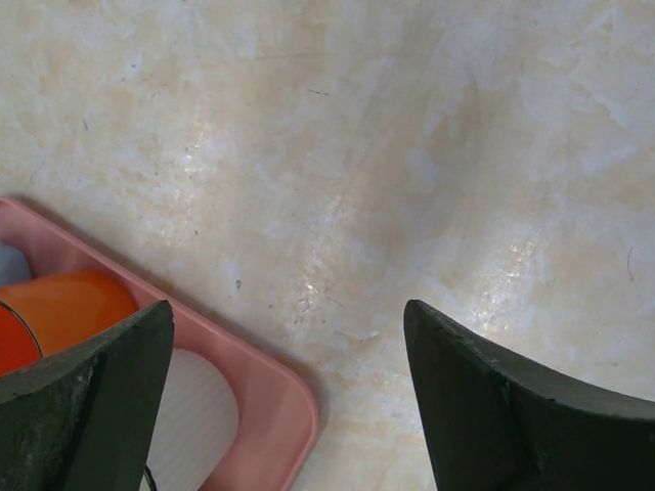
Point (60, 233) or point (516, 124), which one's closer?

point (516, 124)

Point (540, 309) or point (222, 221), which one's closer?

point (540, 309)

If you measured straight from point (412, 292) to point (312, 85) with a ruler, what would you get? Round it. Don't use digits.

thirteen centimetres

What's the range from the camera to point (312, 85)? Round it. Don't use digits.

twenty-six centimetres

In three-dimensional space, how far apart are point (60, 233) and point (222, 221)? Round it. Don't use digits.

twelve centimetres

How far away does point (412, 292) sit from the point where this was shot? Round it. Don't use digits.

twenty-six centimetres

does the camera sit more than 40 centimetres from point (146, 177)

no

